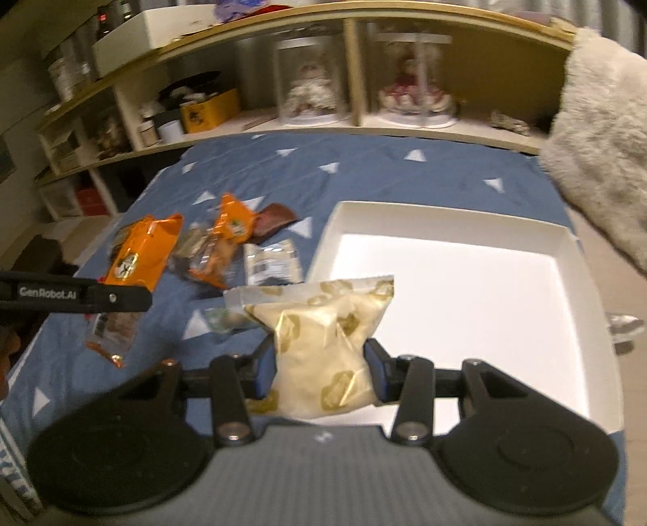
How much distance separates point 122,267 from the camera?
16.5cm

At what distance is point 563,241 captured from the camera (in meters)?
0.313

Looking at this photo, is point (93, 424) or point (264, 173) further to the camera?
point (264, 173)

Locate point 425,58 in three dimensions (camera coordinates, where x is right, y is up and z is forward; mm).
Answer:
(206, 442, 467)

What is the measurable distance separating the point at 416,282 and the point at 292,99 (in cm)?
53.0

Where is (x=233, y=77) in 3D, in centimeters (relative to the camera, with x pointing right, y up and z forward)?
(-29.9, 66.3, 81.3)

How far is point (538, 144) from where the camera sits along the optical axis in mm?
509

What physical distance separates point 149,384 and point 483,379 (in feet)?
0.337

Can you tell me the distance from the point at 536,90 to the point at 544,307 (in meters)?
0.713

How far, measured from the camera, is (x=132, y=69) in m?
0.552

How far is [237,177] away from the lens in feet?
1.693

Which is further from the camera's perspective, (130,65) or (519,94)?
(519,94)

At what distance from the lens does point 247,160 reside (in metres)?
0.554

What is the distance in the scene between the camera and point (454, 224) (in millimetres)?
359

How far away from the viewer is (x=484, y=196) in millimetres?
422

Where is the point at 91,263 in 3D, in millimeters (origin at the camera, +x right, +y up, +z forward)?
(-411, 24, 418)

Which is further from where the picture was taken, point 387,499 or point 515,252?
point 515,252

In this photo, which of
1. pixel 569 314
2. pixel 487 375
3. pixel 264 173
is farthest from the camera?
pixel 264 173

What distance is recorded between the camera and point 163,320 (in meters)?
0.339

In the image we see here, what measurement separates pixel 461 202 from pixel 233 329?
1.213 ft

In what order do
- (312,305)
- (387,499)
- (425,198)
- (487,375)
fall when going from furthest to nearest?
(425,198)
(312,305)
(487,375)
(387,499)

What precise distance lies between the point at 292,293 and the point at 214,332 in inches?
8.48

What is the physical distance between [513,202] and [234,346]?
0.457m
